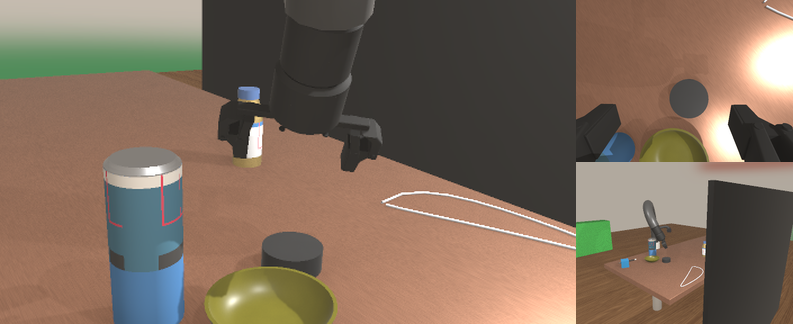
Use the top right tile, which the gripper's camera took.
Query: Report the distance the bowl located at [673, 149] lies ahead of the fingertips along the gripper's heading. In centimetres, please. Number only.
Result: 5.9
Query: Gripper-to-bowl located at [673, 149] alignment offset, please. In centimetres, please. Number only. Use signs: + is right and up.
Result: [-1.3, -11.9]
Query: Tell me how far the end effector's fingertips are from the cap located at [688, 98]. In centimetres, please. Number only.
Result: 8.8
